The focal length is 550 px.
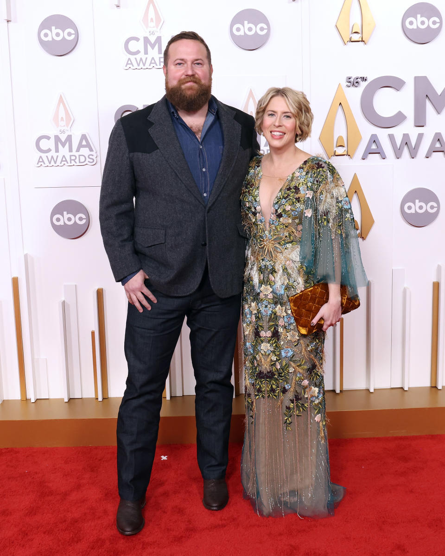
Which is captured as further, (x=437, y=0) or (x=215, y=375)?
(x=437, y=0)

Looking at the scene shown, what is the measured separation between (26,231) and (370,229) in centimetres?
180

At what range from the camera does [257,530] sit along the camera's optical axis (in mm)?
1989

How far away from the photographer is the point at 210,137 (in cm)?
205

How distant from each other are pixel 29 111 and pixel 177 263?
1.37 metres

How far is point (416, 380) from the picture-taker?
9.91 feet

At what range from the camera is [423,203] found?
113 inches

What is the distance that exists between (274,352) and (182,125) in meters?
0.91

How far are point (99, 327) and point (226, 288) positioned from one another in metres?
1.14

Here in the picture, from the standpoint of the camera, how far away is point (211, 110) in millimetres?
2092

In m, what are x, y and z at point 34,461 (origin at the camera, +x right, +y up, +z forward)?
(-0.88, -0.86, 2.56)

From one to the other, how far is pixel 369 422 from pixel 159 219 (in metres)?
1.53

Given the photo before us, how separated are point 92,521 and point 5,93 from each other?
206 cm

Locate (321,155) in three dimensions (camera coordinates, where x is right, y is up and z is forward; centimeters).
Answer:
(37, 46, 204)

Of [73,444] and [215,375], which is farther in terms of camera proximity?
[73,444]

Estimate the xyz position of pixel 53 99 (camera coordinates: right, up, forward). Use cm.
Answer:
(-85, 90, 274)

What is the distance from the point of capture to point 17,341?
293 centimetres

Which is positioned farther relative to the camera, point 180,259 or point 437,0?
point 437,0

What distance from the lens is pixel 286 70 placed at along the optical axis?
2.75 meters

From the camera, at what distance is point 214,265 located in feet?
6.61

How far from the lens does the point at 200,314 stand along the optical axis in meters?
2.11
